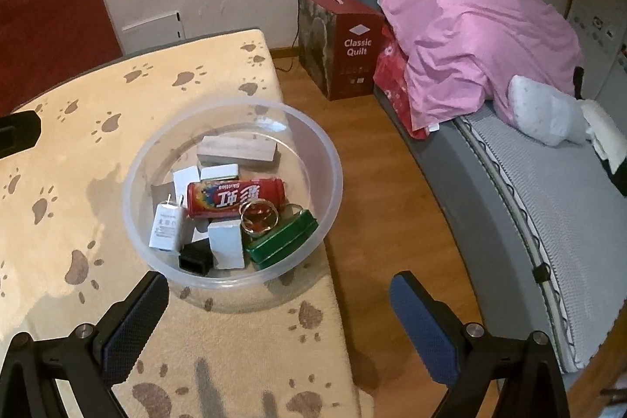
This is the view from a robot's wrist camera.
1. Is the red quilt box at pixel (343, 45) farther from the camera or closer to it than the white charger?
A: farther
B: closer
A: farther
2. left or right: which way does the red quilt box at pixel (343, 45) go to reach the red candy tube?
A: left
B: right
A: left
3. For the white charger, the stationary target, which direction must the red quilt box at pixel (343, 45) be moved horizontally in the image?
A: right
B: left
B: left
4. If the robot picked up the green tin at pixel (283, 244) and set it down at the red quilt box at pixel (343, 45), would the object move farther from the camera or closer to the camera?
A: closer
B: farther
B: farther
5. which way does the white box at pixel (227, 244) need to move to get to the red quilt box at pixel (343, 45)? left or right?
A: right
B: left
A: right
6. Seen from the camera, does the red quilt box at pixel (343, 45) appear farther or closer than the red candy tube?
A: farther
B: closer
A: farther
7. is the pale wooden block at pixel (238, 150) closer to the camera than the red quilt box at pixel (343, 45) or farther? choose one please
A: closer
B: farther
A: closer
